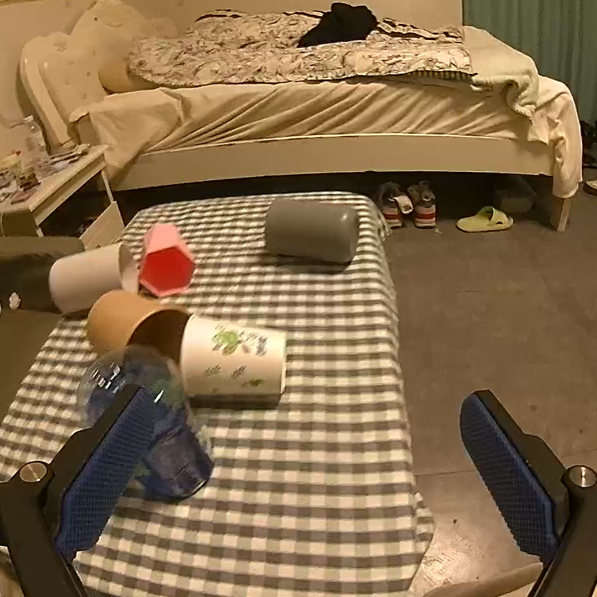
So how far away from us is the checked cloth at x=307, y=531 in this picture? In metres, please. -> Close to 0.234 metres.
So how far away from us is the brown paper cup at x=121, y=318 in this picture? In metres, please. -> Close to 0.309 metres.
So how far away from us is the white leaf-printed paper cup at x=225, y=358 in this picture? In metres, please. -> Close to 0.301 metres.
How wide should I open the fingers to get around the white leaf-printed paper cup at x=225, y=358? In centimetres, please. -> It measures about 8.1 centimetres.
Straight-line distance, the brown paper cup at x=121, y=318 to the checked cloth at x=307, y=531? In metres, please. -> Approximately 0.224 metres.
